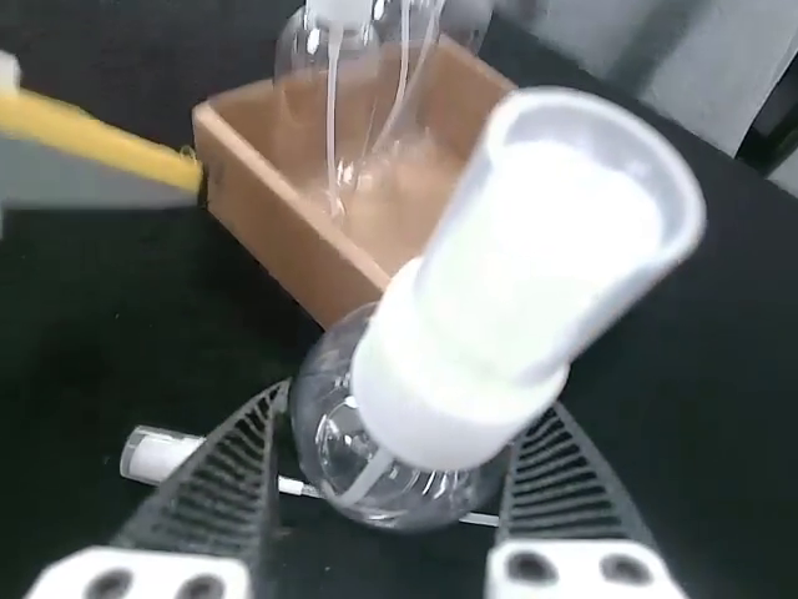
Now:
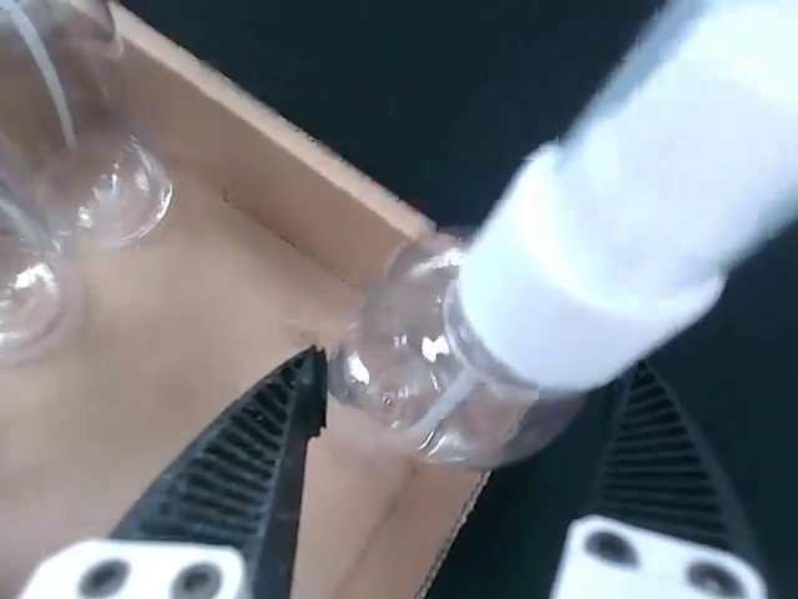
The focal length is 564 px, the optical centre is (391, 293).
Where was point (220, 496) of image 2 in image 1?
on the gripper
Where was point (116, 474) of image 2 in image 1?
[401, 245]
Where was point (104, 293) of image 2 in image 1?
[395, 170]
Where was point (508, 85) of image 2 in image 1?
hidden
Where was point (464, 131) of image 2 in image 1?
hidden
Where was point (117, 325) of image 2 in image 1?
[401, 185]
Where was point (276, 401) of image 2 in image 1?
on the gripper
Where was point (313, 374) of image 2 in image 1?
on the gripper
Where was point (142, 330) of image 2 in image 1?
[413, 190]
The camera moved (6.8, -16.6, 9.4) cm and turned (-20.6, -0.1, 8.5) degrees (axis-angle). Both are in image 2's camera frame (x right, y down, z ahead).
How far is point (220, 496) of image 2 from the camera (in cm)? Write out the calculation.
In image 1: it moves with the camera, so can't triangulate
Depth ≈ 8.8 cm
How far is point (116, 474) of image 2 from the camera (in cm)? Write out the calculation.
In image 1: (401, 245)
Lens distortion: small
With the camera's turn undone = (401, 245) rotated by (20.6, 0.1, -8.5) degrees = (379, 24)
Disparity in y = 24 - 474 = -450 px
Pixels from centre = 24 - 293 = -269 px
Depth = (focal length × move down - pixels from centre × move ahead) / disparity = (564 × (-16.6) - (-269) × 9.4) / (-450) = (-9362.4 - (-2528.6)) / (-450) = -6833.8 / (-450) = 15.2 cm
